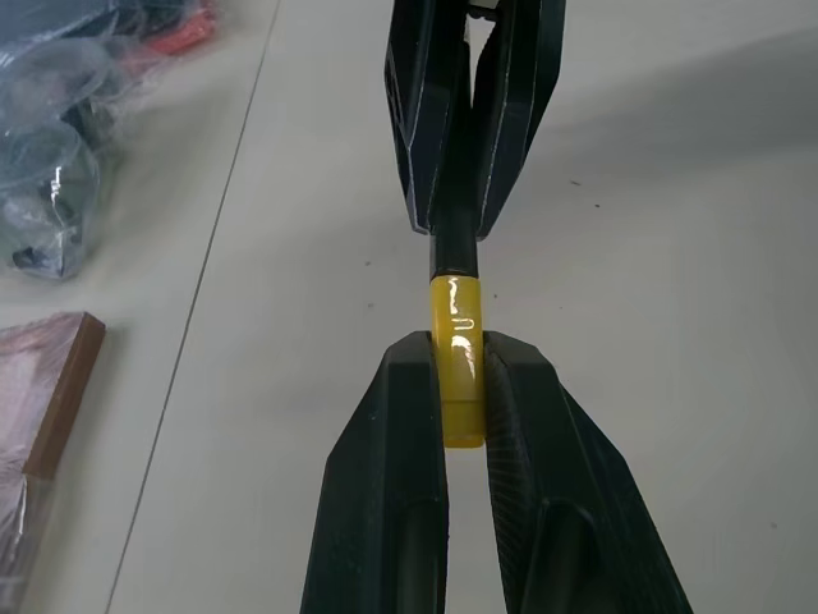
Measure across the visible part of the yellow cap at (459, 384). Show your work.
Physical size ≈ 3.4 cm
Edge pixels: (454, 275), (463, 447)
Size in pixels = √((463 - 454)² + (447 - 275)²) = 172 px
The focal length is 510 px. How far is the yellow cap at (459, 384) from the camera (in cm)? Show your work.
Distance = focal length × physical size / size in pixels = 510 × 3.4 / 172 = 10.1 cm
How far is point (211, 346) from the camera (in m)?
0.254
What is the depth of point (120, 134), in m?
0.351
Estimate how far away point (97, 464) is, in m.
0.230
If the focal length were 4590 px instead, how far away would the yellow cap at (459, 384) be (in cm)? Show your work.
Distance = focal length × physical size / size in pixels = 4590 × 3.4 / 172 = 90.7 cm
